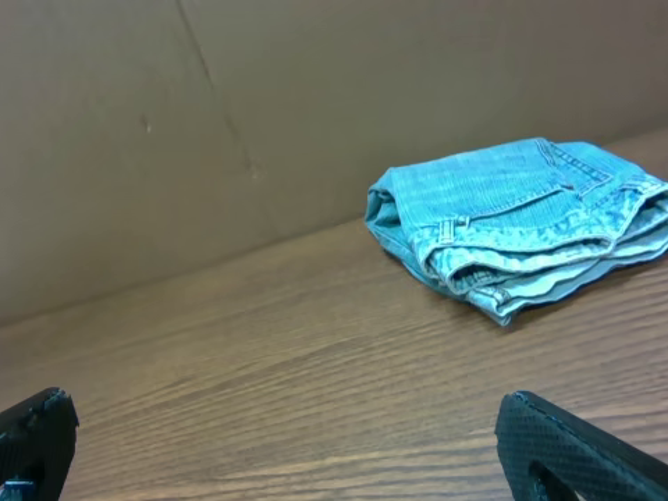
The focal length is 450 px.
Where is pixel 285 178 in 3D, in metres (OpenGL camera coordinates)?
(-0.066, 0.096, -0.602)

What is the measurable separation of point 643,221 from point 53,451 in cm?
42.0

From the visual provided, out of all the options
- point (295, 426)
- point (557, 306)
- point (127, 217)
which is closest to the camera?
point (295, 426)

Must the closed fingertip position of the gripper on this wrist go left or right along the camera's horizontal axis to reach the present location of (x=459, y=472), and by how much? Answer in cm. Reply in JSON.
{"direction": "right", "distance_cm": 8.4}

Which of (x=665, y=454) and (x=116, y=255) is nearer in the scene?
(x=665, y=454)

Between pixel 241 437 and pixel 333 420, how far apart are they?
0.245ft

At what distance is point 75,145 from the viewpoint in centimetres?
55.5

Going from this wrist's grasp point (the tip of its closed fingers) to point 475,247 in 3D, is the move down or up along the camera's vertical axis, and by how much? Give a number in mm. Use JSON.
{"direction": "up", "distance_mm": 37}

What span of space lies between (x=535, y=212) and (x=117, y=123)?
1.595ft

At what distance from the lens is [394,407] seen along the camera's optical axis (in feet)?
1.083

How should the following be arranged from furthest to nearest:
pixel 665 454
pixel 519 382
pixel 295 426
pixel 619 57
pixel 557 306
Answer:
1. pixel 619 57
2. pixel 557 306
3. pixel 295 426
4. pixel 519 382
5. pixel 665 454

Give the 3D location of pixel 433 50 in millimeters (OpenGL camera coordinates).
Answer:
(112, 229, -528)

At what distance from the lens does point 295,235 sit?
0.653 m

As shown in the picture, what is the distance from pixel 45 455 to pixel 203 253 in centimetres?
60.0

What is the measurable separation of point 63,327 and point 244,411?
1.395 feet

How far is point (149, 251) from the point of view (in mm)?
652

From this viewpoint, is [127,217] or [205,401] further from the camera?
[127,217]

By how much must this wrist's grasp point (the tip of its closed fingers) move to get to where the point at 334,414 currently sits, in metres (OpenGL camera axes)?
(0.010, -0.088, -0.246)

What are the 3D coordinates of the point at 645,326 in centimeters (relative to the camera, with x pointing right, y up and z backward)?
(21.0, -5.2, -32.9)

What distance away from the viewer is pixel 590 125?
590 mm

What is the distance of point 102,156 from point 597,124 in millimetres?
630

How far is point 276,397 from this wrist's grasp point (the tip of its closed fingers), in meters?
0.296

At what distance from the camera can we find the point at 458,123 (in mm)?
578

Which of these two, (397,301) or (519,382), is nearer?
(519,382)

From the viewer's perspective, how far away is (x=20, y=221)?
0.612 meters

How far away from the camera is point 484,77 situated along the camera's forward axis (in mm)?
550

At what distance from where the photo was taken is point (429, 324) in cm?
39.7
